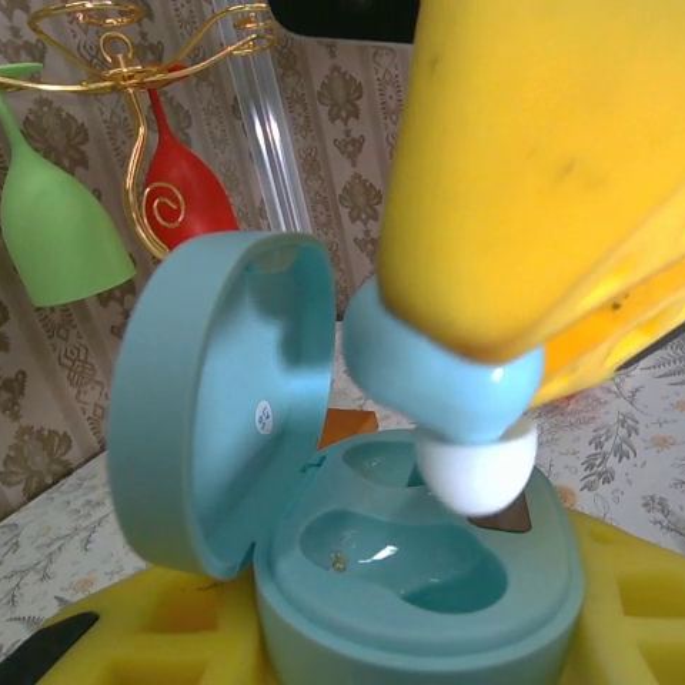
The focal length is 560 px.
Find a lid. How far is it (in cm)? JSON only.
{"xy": [219, 396], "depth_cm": 6.8}
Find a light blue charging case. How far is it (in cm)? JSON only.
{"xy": [337, 577], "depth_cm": 5.8}
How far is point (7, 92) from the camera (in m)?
0.49
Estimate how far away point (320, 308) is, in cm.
9.7
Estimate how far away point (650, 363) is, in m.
0.54
